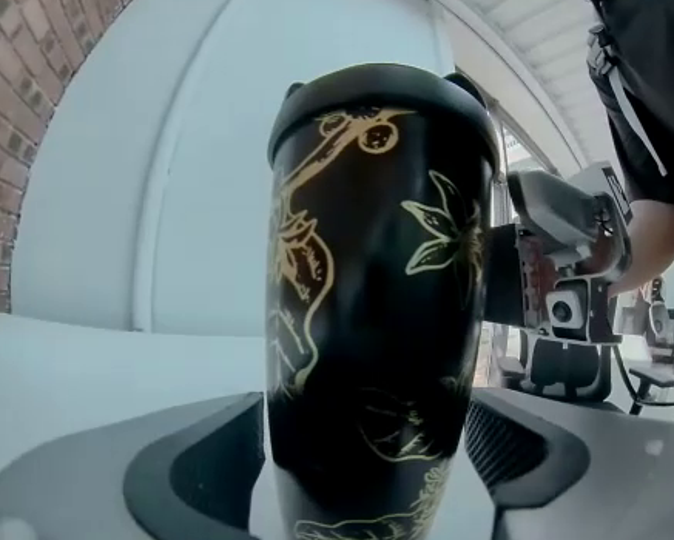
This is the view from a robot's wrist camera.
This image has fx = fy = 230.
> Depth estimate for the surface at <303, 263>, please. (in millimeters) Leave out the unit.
79
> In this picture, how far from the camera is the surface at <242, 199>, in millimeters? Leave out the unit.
539
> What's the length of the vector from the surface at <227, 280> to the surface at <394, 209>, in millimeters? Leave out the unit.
529
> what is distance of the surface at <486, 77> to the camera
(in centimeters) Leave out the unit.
133.4
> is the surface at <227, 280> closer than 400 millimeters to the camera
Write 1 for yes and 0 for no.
0
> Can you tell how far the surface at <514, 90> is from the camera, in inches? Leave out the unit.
52.9
